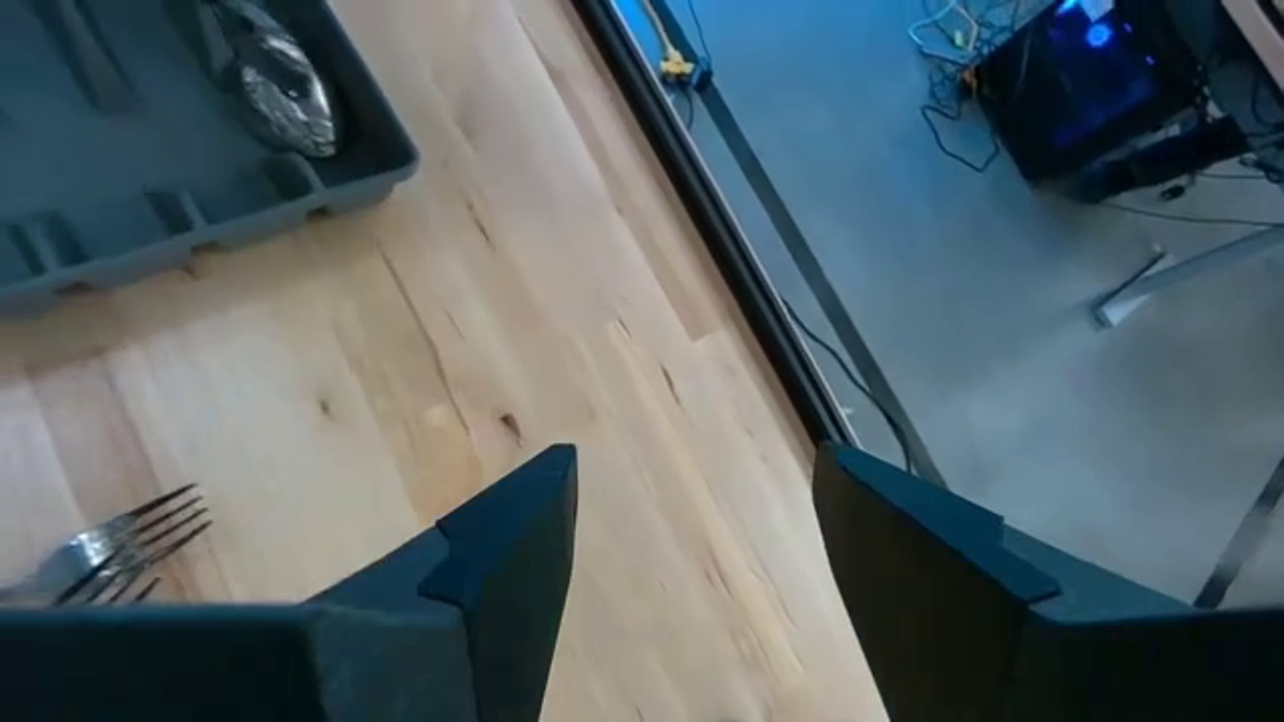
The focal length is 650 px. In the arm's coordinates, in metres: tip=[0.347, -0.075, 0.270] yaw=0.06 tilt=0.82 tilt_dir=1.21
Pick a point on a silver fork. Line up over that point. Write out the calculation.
Silver fork: pixel (101, 562)
Where the gripper would land: (451, 569)
Offset right in the image ≈ -0.155 m
Offset up in the image ≈ -0.003 m
Image right, in the arm's axes = (cos(yaw), sin(yaw)) = (cos(0.06), sin(0.06)) = (0.998, 0.060)
Image up, in the arm's axes = (-sin(yaw), cos(yaw)) = (-0.060, 0.998)
Move = offset right * image right + offset up * image up = -0.155 * (0.998, 0.060) + (-0.003) * (-0.060, 0.998) = (-0.155, -0.012) m
New position = tip + move = (0.347, -0.075) + (-0.155, -0.012) = (0.192, -0.087) m
Length of the move = sqrt((-0.155)^2 + (-0.012)^2) = 0.155 m
Lined up before the move (within 0.02 m)? 0.155 >= 0.02, so no
